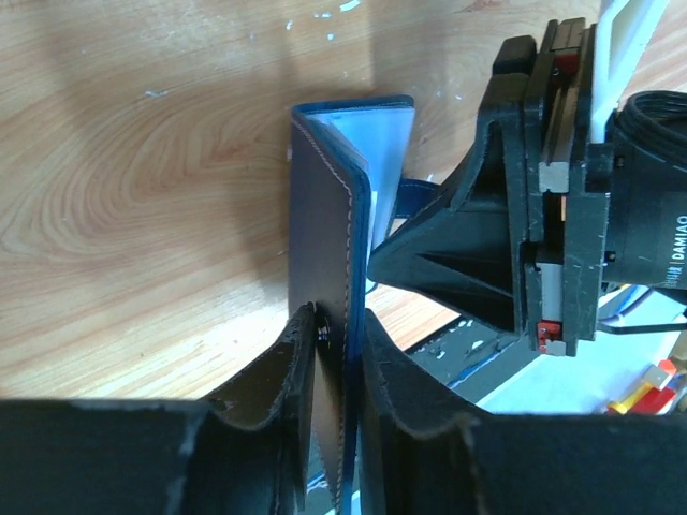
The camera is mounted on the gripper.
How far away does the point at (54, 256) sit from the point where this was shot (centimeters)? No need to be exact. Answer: 16 cm
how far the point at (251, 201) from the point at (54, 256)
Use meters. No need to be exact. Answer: 0.07 m
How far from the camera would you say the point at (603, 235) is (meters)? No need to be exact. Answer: 0.12 m
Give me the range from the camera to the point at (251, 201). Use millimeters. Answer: 190 mm
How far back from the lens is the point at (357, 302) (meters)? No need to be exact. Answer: 0.11 m
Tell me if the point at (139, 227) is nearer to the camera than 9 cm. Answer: Nope
